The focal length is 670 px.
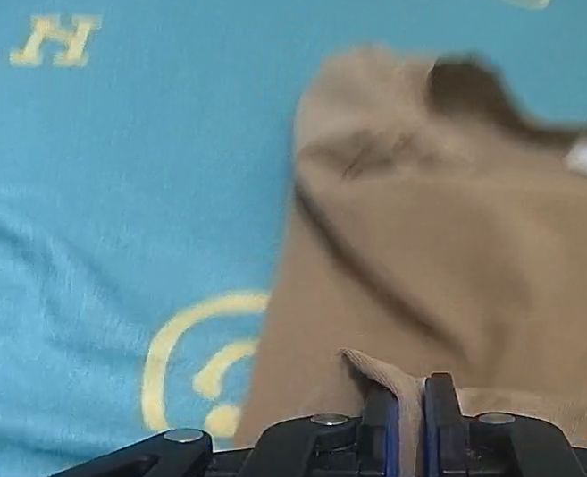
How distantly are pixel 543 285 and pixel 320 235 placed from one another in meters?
0.078

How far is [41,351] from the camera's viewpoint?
197 millimetres

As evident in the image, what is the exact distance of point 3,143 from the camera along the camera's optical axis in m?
0.259

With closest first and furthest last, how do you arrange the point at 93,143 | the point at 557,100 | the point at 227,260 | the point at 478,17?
1. the point at 227,260
2. the point at 93,143
3. the point at 557,100
4. the point at 478,17

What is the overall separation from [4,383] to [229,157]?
132 millimetres

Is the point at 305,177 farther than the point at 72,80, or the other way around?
the point at 72,80

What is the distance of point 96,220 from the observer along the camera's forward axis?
0.785 feet

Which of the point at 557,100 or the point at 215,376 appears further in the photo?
the point at 557,100

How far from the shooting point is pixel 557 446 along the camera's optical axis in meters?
0.092

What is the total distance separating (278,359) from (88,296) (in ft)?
0.220

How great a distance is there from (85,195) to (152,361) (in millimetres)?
78

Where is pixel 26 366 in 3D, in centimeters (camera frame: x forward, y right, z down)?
(19.2, -8.4, 3.9)

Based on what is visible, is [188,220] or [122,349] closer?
[122,349]

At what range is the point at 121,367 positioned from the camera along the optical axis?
199 millimetres

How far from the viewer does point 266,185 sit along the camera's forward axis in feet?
0.876

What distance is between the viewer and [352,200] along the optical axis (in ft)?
0.727

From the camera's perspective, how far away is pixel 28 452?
0.572 feet

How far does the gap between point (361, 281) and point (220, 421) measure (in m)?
0.066

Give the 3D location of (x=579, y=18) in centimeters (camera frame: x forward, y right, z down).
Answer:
(47.9, 22.5, -17.9)

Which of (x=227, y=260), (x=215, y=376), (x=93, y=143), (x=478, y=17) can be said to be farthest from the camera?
(x=478, y=17)

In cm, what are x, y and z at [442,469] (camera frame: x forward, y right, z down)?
(10.3, 2.3, 3.8)

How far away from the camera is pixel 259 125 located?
0.294 m

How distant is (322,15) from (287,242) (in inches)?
7.76
